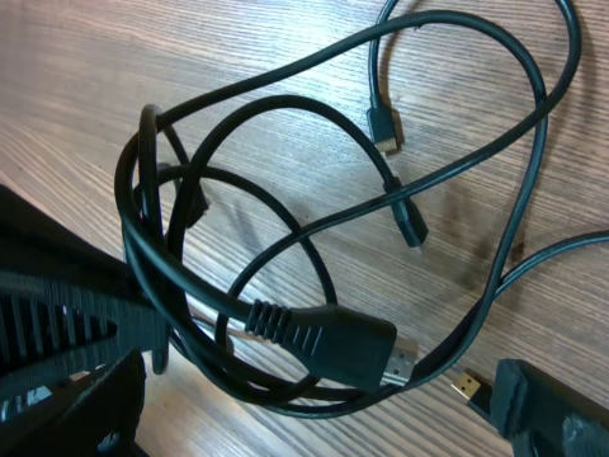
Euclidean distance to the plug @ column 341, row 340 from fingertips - 25 mm
